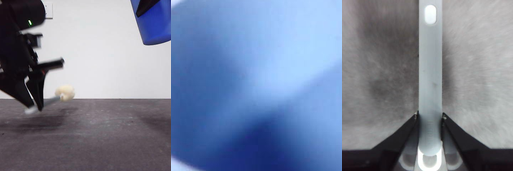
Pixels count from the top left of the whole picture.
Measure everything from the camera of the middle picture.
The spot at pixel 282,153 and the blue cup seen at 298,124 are 0.015 meters apart.
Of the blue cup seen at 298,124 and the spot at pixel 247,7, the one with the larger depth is the blue cup seen at 298,124.
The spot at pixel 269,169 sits 0.144 meters from the camera.
